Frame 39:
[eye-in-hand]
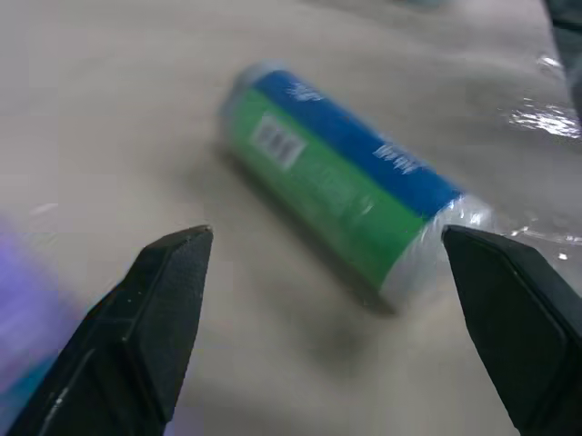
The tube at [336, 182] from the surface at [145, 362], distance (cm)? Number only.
11.1

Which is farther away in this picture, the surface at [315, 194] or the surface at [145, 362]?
surface at [315, 194]

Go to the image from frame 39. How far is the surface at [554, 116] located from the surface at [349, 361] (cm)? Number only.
28.7

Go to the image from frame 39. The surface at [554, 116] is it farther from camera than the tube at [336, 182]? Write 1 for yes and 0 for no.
1

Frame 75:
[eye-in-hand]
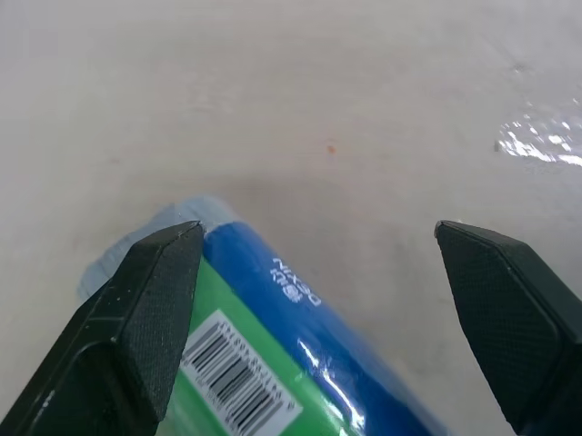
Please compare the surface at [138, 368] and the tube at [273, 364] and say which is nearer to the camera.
surface at [138, 368]

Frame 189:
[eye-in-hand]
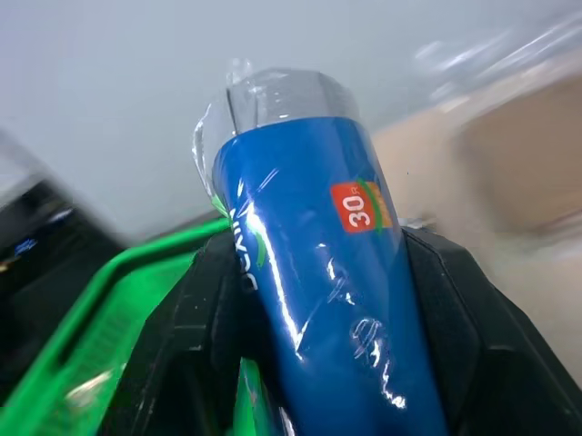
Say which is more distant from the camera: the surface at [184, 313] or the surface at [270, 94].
surface at [270, 94]

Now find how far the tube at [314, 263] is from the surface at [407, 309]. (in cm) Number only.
2.0

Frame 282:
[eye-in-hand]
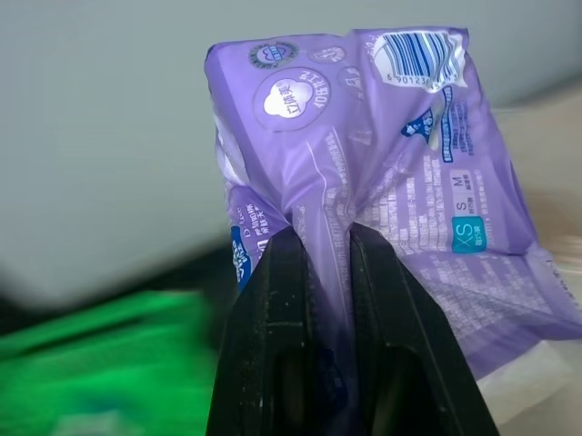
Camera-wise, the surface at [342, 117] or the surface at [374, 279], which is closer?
surface at [374, 279]

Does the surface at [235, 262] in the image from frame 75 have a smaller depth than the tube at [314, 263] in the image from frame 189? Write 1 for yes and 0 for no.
0

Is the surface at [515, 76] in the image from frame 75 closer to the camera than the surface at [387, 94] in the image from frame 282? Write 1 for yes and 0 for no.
0

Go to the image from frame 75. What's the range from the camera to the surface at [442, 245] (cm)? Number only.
9.6

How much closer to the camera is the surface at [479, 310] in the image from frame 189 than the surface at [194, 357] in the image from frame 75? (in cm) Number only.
3.0

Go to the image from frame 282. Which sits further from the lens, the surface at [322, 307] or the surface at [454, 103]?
surface at [454, 103]

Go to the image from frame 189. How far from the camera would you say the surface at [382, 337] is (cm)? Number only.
6.5

